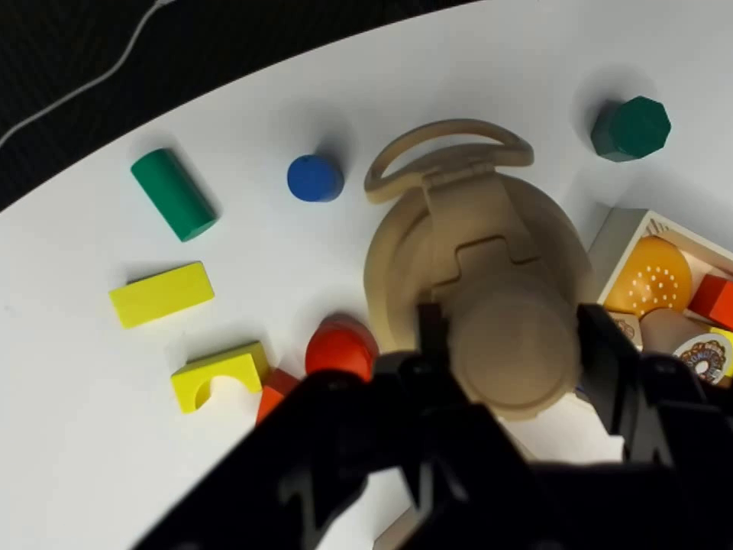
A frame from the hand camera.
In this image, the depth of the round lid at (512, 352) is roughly 6.1 inches.
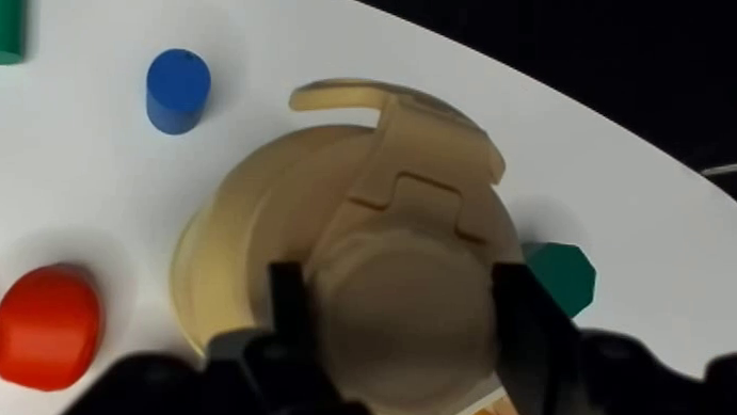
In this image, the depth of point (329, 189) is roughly 7.0 inches.
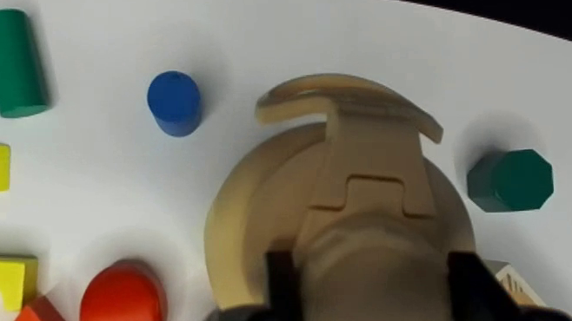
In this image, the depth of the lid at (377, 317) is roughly 6.2 inches.
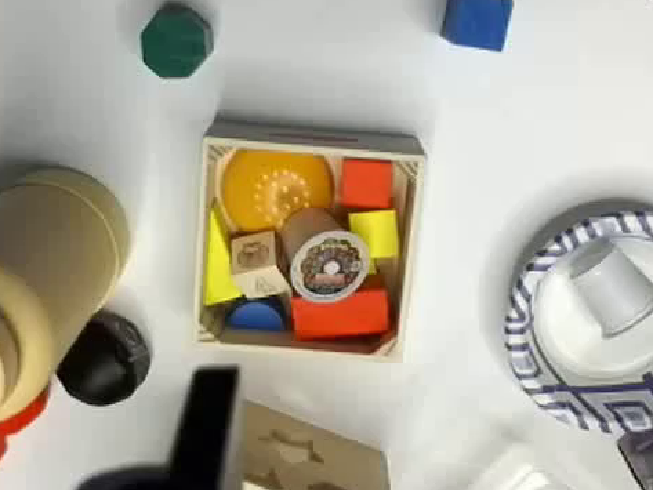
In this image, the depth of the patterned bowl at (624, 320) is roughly 25.6 inches.
